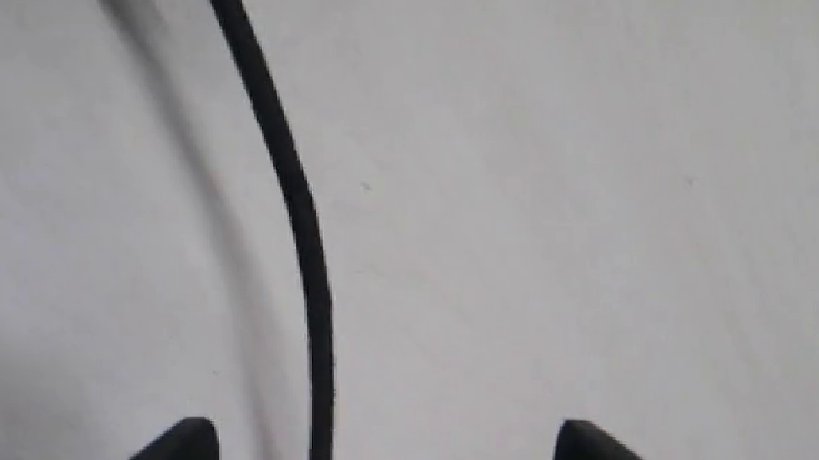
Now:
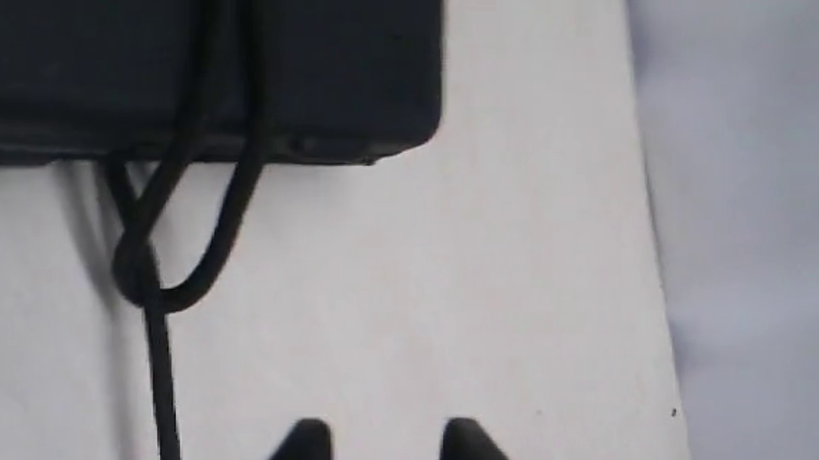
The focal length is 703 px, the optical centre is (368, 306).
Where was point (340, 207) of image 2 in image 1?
out of view
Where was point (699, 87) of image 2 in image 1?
out of view
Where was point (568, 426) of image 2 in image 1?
[728, 196]
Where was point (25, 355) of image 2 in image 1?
out of view
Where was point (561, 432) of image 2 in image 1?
[720, 204]
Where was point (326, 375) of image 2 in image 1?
[399, 132]
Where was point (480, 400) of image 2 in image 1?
[609, 164]
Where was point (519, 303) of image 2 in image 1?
[647, 36]
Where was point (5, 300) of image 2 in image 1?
out of view
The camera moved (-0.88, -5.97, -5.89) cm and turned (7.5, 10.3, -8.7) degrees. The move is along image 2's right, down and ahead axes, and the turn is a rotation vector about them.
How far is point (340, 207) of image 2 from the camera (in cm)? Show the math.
Match in image 1: out of view, so can't triangulate
Estimated depth ≈ 30.9 cm
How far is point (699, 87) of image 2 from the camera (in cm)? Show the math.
Match in image 1: out of view, so can't triangulate
Estimated depth ≈ 43.4 cm
